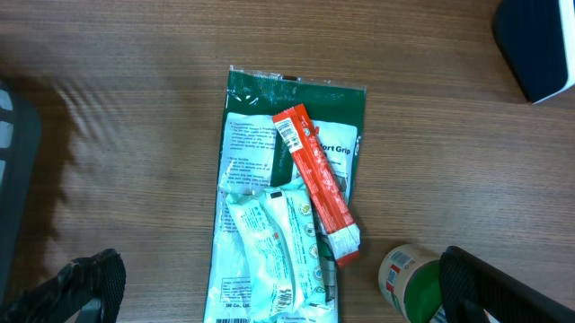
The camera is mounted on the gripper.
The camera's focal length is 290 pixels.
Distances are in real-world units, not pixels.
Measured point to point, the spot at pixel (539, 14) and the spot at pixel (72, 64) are 44.5 centimeters apart.
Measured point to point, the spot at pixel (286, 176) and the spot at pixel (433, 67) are 20.0 centimeters apart.
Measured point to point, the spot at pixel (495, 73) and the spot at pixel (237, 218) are 31.8 centimeters apart.
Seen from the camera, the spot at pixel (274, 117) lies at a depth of 27.7 centimeters.
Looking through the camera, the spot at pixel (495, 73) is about 31.9 centimeters away.
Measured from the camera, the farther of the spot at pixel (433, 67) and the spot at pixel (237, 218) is the spot at pixel (433, 67).
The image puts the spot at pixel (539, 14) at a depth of 26.2 centimeters.
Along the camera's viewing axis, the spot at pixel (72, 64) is 28.6 centimeters out.
